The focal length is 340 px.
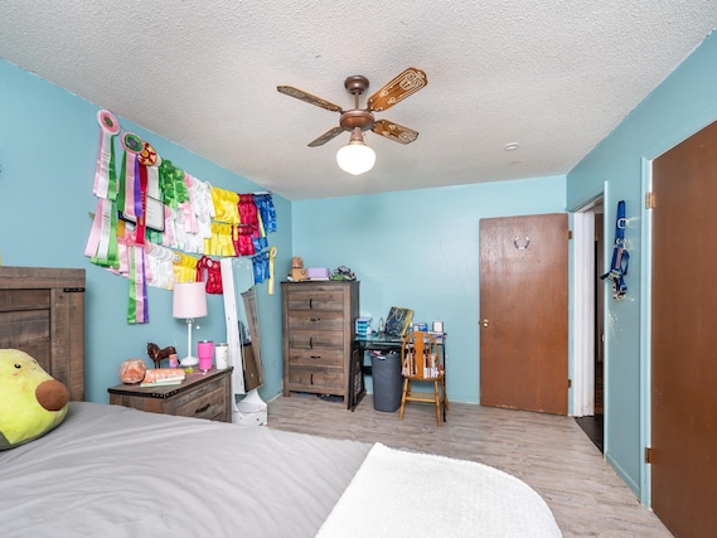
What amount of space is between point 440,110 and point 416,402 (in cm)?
302

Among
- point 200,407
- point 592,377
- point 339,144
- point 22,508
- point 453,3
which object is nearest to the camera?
point 22,508

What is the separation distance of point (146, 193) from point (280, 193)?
1957 mm

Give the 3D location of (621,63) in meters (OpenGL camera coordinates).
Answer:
(1.31, 1.03, -1.74)

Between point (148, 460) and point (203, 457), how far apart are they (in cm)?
18

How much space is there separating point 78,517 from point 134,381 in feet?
4.41

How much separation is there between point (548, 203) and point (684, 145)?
201 cm

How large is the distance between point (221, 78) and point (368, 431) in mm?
2926

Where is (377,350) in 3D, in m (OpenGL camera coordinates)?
(0.20, -0.91, -3.79)

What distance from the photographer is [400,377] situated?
3.65 m

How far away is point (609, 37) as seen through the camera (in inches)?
60.8

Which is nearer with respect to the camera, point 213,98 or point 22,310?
point 22,310

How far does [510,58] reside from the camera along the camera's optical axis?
5.52ft

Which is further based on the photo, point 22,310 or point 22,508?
point 22,310

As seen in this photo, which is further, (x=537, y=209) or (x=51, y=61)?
(x=537, y=209)

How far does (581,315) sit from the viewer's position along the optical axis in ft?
11.4

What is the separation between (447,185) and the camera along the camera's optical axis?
397cm

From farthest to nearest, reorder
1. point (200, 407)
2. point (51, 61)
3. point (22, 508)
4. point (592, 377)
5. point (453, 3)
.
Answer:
point (592, 377) > point (200, 407) > point (51, 61) > point (453, 3) > point (22, 508)

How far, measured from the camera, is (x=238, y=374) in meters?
3.10

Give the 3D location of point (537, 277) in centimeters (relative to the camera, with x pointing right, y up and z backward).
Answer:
(185, -9, -360)

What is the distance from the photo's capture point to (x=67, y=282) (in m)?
1.74

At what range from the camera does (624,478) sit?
7.63ft

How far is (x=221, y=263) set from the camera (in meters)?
3.10
